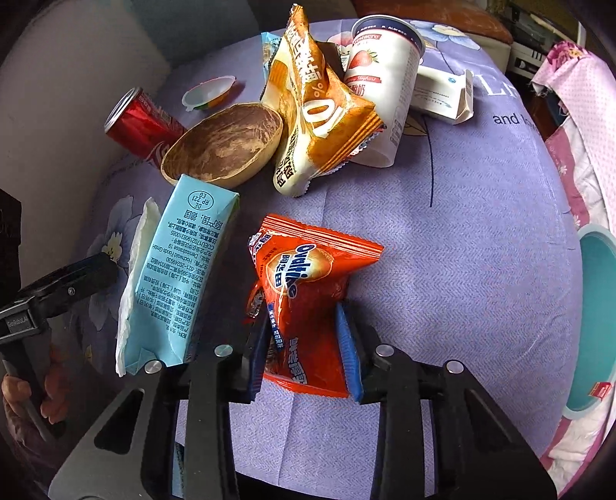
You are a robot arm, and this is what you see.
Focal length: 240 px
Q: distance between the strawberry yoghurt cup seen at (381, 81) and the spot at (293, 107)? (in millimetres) About 62mm apart.
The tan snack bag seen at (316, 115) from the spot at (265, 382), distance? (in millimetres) That's roughly 151mm.
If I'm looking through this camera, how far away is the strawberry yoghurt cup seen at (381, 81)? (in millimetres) The strawberry yoghurt cup seen at (381, 81) sits about 108mm away.
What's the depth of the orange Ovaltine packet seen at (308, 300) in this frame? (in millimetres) I'd say 106mm.
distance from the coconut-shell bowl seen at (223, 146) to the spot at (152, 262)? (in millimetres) roughly 135mm
